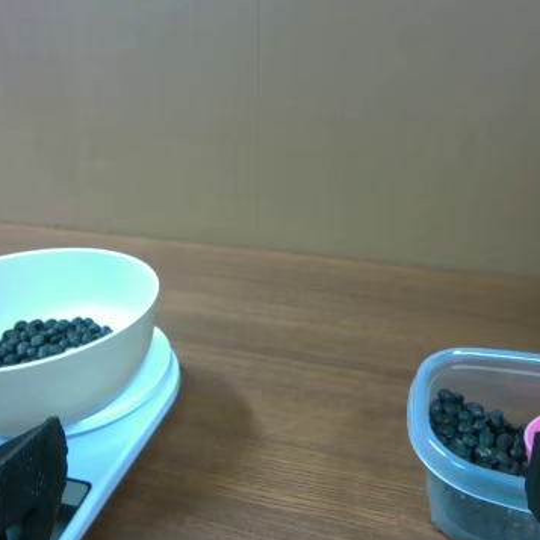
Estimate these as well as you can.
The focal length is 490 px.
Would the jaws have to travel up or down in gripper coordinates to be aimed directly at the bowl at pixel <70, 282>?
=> down
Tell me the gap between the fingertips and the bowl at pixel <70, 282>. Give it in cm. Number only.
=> 35.7
